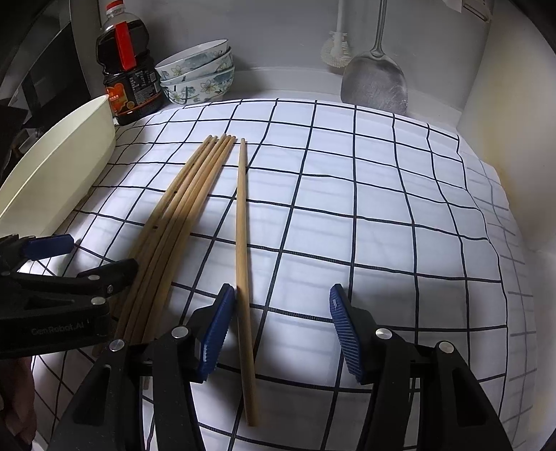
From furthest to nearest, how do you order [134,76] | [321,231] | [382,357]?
[134,76], [321,231], [382,357]

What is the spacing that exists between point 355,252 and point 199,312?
10.2cm

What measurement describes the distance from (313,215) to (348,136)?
117 millimetres

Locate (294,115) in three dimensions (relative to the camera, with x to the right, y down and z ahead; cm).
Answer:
(1.9, -12.5, 23.0)

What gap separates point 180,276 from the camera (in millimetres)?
131

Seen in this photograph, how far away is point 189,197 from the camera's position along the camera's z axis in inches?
6.66

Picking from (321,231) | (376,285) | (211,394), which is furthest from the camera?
(321,231)

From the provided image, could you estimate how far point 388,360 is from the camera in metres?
0.057

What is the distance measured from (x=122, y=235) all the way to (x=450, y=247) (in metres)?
0.264

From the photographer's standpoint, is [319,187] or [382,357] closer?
[382,357]

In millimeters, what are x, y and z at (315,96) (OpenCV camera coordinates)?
(59, -212, 313)

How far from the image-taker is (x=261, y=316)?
4.56 inches

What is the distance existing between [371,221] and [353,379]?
0.109 m

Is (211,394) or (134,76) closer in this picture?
(211,394)

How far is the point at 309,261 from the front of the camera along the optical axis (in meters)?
0.136

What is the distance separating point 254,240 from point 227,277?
31 mm

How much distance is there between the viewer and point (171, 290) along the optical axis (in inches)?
4.92

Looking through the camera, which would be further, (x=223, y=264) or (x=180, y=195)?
(x=180, y=195)

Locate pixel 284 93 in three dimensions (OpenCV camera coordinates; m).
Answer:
(0.009, -0.219, 0.321)

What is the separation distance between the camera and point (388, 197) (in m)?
0.167

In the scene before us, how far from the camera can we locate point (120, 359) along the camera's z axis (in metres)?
0.052

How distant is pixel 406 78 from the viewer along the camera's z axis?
0.266m

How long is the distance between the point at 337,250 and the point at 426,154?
0.171m
